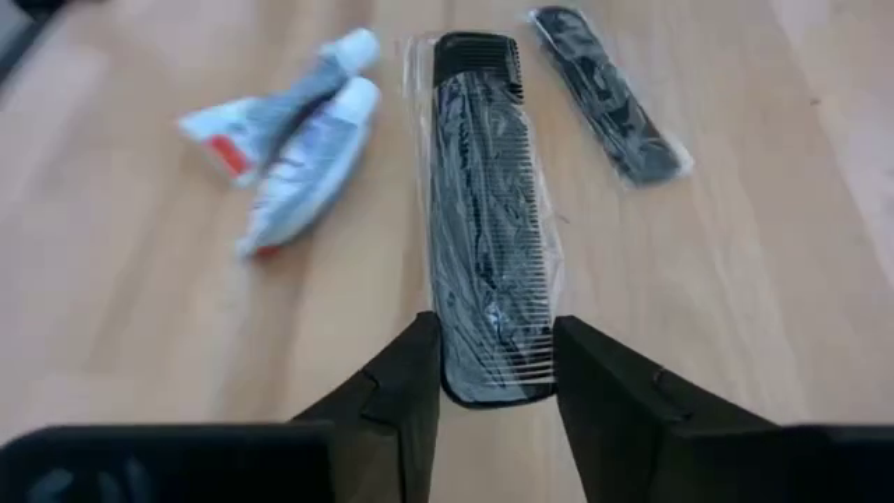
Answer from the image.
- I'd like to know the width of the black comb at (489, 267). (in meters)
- 0.031 m
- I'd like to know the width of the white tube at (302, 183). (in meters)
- 0.028 m
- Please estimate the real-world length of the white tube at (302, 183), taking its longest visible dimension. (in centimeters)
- 9.1 cm
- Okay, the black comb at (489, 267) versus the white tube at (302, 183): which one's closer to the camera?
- The black comb
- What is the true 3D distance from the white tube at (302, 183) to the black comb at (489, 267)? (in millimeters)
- 96 mm
